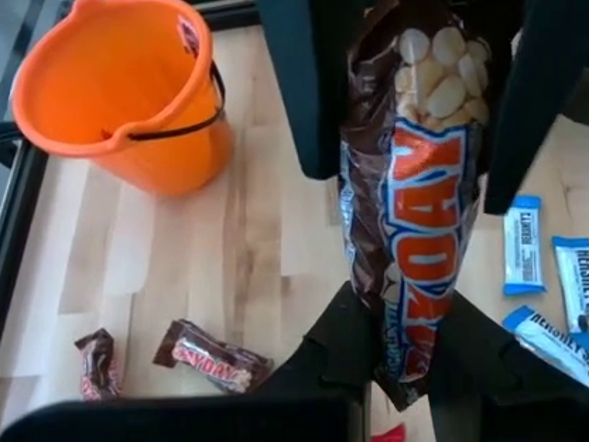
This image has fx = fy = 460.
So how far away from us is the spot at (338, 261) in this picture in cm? 41.3
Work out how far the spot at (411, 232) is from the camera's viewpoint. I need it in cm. 7.4
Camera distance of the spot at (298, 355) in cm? 7.0
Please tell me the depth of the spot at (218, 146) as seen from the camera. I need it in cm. 45.0
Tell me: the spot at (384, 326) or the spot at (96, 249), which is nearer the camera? spot at (384, 326)
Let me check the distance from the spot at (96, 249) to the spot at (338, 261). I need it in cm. 24.5
